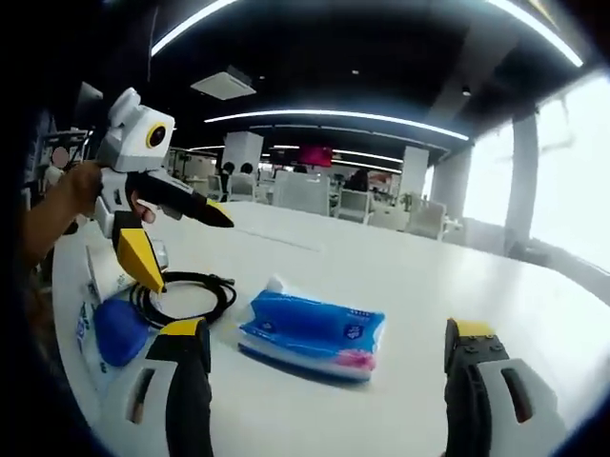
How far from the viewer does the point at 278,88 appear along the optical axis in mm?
3032

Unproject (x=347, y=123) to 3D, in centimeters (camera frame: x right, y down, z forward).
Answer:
(56.0, -261.8, 435.1)

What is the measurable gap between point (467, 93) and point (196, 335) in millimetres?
3817

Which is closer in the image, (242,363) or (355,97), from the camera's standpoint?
(242,363)

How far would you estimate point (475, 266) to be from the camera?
60.7 cm

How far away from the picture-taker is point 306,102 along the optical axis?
139.46 inches

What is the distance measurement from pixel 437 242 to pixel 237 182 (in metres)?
3.19

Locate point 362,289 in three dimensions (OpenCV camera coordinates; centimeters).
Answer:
(7.1, 10.6, 35.5)

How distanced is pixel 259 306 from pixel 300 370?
78 millimetres

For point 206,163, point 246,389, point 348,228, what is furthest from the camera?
point 206,163

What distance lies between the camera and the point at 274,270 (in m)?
0.38

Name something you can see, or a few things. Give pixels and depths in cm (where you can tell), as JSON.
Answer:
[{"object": "white printed packet", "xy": [104, 275]}, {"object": "coiled black cable", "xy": [186, 290]}, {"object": "white table", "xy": [382, 267], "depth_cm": 48.7}]

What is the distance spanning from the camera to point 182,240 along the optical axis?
0.42 metres

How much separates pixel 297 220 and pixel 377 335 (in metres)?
0.76

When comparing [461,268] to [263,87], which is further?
[263,87]

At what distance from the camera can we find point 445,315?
0.28 meters

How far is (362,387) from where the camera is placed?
0.488 ft

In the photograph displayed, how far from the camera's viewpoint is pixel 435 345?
0.21 metres
